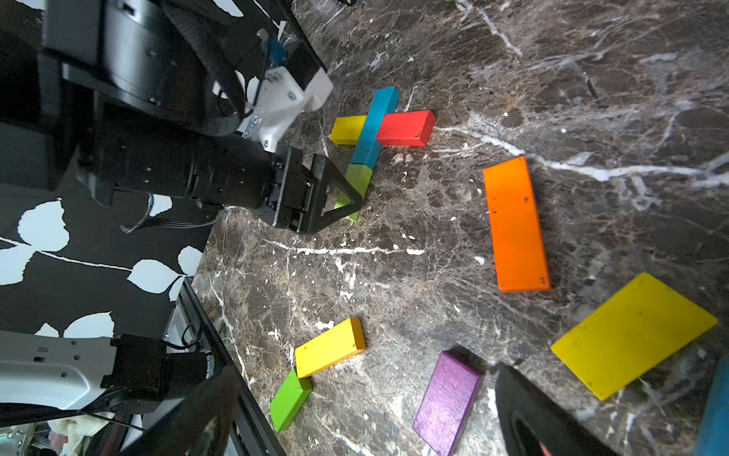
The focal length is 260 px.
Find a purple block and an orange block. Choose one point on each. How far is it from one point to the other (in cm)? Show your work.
Purple block: pixel (447, 400), depth ~ 17.8 cm
Orange block: pixel (515, 225), depth ~ 17.7 cm
Offset across the image ~ 12.3 cm
Depth offset = 17.8 - 17.7 = 0.1 cm
Distance = sqrt(offset across the image**2 + depth offset**2) = sqrt(12.3**2 + 0.1**2) = 12.3 cm
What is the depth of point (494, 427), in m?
0.17
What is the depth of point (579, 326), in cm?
14.4
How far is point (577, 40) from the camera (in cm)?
19.3
